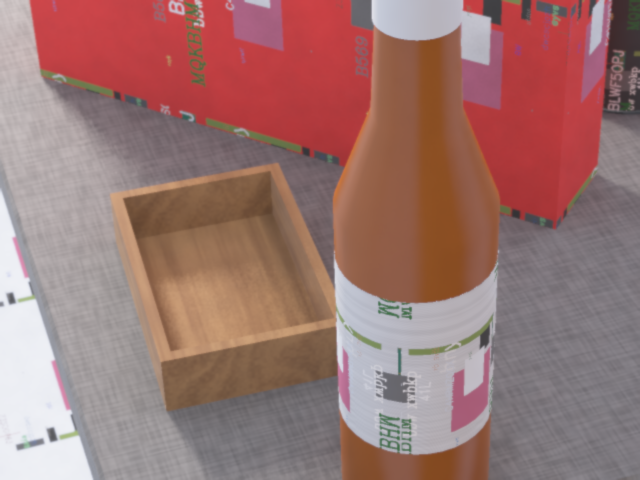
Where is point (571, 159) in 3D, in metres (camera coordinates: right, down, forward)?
(0.119, -0.038, 0.812)

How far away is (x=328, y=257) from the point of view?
0.812 m

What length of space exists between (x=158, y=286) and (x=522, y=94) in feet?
0.623

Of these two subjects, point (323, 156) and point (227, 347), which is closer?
point (227, 347)

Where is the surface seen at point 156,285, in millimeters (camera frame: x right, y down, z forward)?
(-76, 21, 794)

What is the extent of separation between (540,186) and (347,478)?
0.651 ft

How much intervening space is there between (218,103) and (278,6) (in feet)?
0.258

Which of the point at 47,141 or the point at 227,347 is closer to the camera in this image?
the point at 227,347

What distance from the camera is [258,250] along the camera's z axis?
81.3 cm

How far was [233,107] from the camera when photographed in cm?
88.4

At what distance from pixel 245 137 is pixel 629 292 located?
22.4 centimetres

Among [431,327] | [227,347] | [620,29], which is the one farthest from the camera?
[620,29]

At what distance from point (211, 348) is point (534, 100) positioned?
0.192m

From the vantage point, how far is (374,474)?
665 mm

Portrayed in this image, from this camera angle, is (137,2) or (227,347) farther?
(137,2)

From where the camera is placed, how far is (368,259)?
0.600 meters

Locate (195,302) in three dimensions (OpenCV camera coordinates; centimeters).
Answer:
(-5.7, 2.9, 78.4)

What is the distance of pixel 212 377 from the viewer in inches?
28.62

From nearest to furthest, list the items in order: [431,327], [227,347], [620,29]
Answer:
[431,327] < [227,347] < [620,29]

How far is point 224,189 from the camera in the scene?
819 mm

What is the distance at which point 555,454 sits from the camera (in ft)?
2.311

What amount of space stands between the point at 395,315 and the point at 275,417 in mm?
134

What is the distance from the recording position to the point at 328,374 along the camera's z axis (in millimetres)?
744
